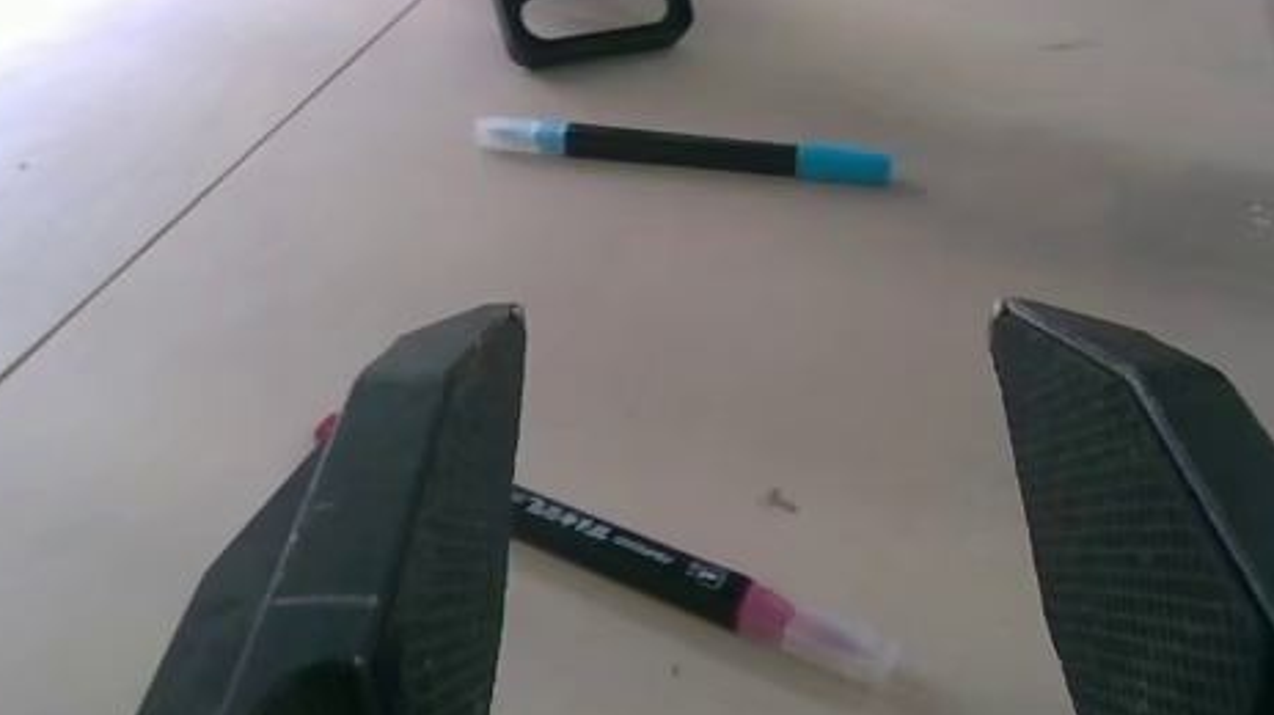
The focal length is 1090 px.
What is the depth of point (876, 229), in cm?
34.6
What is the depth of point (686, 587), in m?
0.235
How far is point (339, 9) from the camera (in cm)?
46.4
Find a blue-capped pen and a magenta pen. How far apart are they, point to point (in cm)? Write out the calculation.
Blue-capped pen: pixel (837, 163), depth ≈ 36.4 cm
Magenta pen: pixel (708, 589), depth ≈ 23.5 cm
Difference in the image plane ≈ 11.8 cm
Depth difference = 36.4 - 23.5 = 12.9 cm
Total distance = sqrt(difference in the image plane^2 + depth difference^2) = sqrt(11.8^2 + 12.9^2) = 17.5 cm
